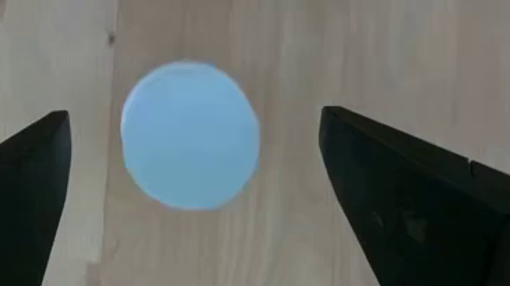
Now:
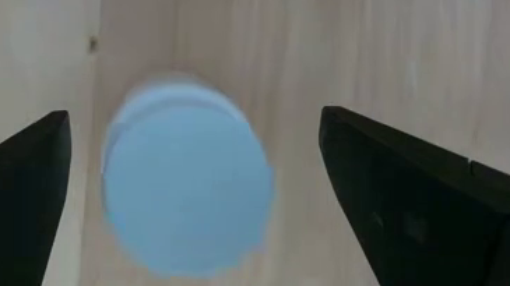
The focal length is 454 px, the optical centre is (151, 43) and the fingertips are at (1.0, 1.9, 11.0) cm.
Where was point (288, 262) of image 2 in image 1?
[288, 237]
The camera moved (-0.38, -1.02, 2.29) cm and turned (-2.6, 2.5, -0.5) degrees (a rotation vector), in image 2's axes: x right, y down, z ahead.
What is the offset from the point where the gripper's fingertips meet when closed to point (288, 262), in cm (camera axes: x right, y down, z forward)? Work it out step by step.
In image 1: (288, 237)
Lens distortion: small
With the camera's turn undone = (288, 237) rotated by (2.6, -2.5, 0.5) degrees = (263, 212)
Shift in y = 212 − 262 = -50 px
Pixels from centre = 212 − 43 = 169 px
Depth = (focal length × move down − pixels from centre × move ahead) ÷ shift = (454 × (-1.02) − 169 × 2.29) ÷ (-50) = (-463.08 − 387.01) ÷ (-50) = -850.09 ÷ (-50) = 17.0 cm
Right of the camera = (x − centre x) × depth ÷ focal length = (288 − 151) × 17.0 ÷ 454 = 5.1 cm
Down from the camera = (y − centre y) × depth ÷ focal length = (262 − 43) × 17.0 ÷ 454 = 8.2 cm
From the fingertips = (right, down, depth) − fingertips = (5.1, 8.2, 17.0) − (1.0, 1.9, 11.0) = (4.1, 6.3, 6.0) cm
Between the fingers? no
